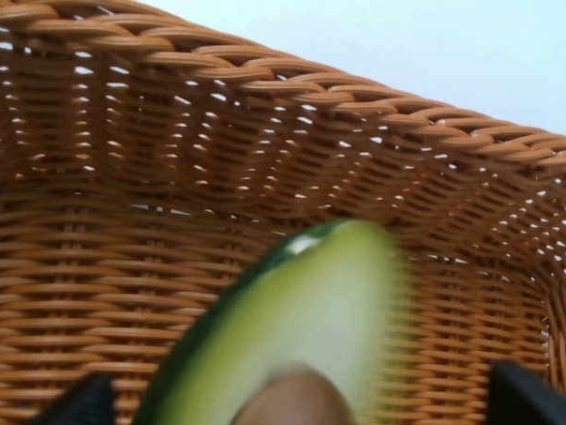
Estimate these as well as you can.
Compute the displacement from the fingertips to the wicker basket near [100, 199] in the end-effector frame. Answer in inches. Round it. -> Left 3 inches, up 0 inches and forward 3 inches.
